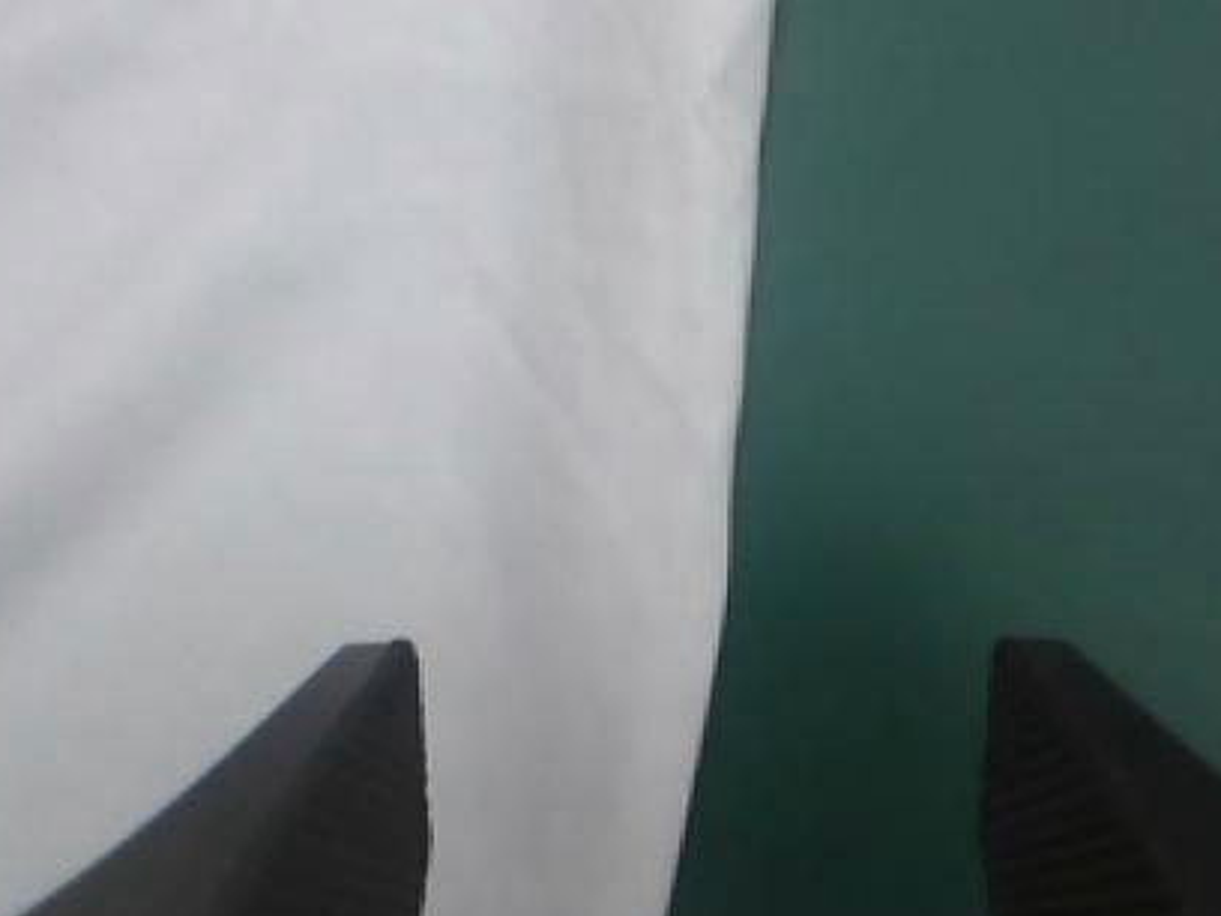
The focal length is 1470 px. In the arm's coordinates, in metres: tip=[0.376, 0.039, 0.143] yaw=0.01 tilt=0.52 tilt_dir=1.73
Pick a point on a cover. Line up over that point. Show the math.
Cover: at (321, 309)
Where the gripper would land: (725, 692)
Offset right in the picture ≈ -0.054 m
Offset up in the picture ≈ 0.048 m
Picture right, in the arm's axes = (cos(yaw), sin(yaw)) = (cos(0.01), sin(0.01)) = (1.000, 0.010)
Picture up, in the arm's axes = (-sin(yaw), cos(yaw)) = (-0.010, 1.000)
Move = offset right × picture right + offset up × picture up = -0.054 × (1.000, 0.010) + 0.048 × (-0.010, 1.000) = (-0.054, 0.047) m
Target = tip + move = (0.376, 0.039) + (-0.054, 0.047) = (0.322, 0.086) m
Distance to move = √((-0.054)² + 0.047²) = 0.072 m
Lined up before moving (within 0.02 m)? 0.072 ≥ 0.02, so no
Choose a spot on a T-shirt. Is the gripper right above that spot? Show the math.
T-shirt: at (231, 249)
Where the gripper would land: (725, 692)
Offset right in the picture ≈ -0.065 m
Offset up in the picture ≈ 0.056 m
Picture right, in the arm's axes = (cos(yaw), sin(yaw)) = (cos(0.01), sin(0.01)) = (1.000, 0.010)
Picture up, in the arm's axes = (-sin(yaw), cos(yaw)) = (-0.010, 1.000)
Move = offset right × picture right + offset up × picture up = -0.065 × (1.000, 0.010) + 0.056 × (-0.010, 1.000) = (-0.066, 0.055) m
Target = tip + move = (0.376, 0.039) + (-0.066, 0.055) = (0.310, 0.094) m
Distance to move = √((-0.066)² + 0.055²) = 0.086 m
Lined up (within 0.02 m)? 0.086 ≥ 0.02, so no
